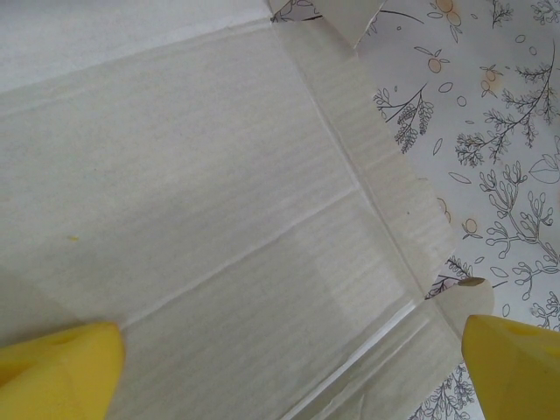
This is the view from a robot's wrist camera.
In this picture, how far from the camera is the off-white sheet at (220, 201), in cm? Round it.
Approximately 12cm.
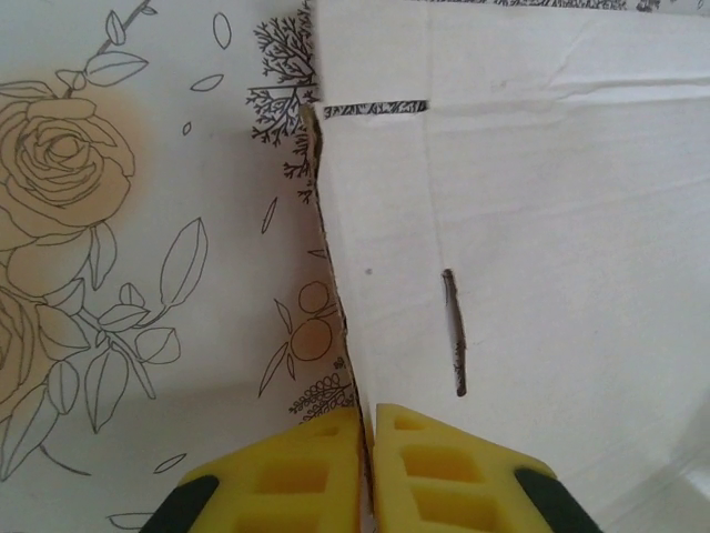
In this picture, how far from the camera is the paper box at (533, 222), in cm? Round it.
Approximately 14cm.
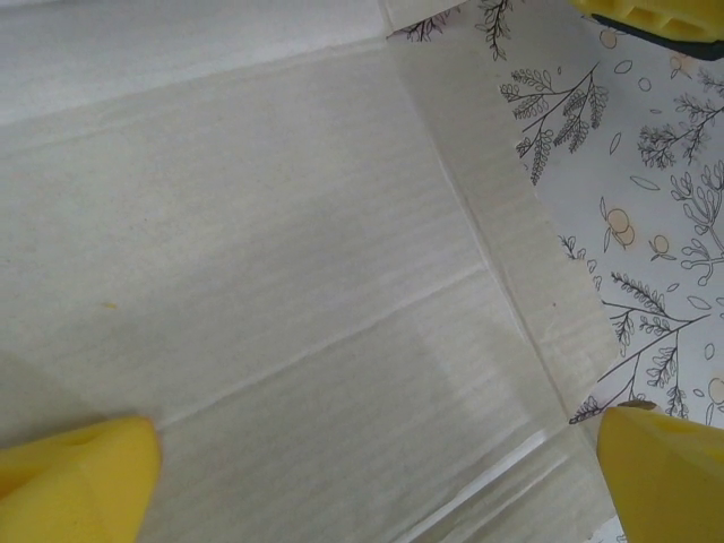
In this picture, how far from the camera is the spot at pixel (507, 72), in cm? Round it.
Approximately 15cm.
